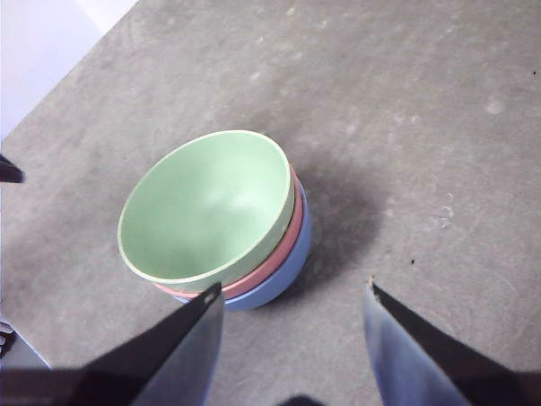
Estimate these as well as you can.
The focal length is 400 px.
Down or up in the picture: which way must the blue bowl seen at (280, 280) go to end up at the green bowl seen at (206, 216)?
A. down B. up
=> B.
Which lateral direction decreases the gripper's distance from the green bowl seen at (206, 216)?
A. left B. right
=> A.
Looking across the image horizontally, which side of the gripper fingers is the blue bowl seen at (280, 280) on?
A. left B. right
=> A.
